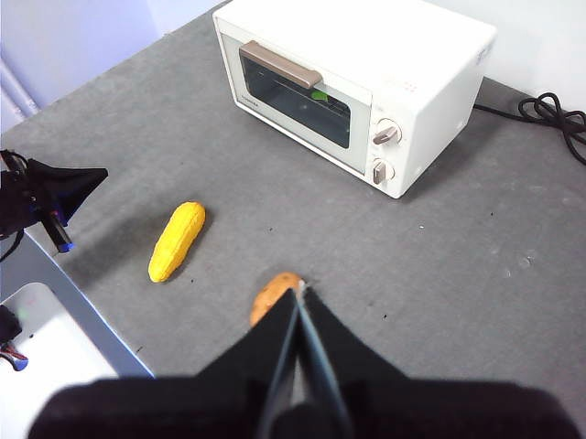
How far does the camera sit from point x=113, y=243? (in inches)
Point x=113, y=243 sits about 25.3 in away.

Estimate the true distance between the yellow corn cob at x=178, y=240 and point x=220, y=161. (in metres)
Roughly 0.188 m.

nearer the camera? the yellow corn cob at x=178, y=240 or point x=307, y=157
The yellow corn cob at x=178, y=240, I think.

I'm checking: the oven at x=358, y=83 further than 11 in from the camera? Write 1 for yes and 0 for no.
1

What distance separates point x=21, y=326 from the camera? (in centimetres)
It's roughly 56.6 cm from the lens.

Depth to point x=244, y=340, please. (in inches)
3.7 in or so.

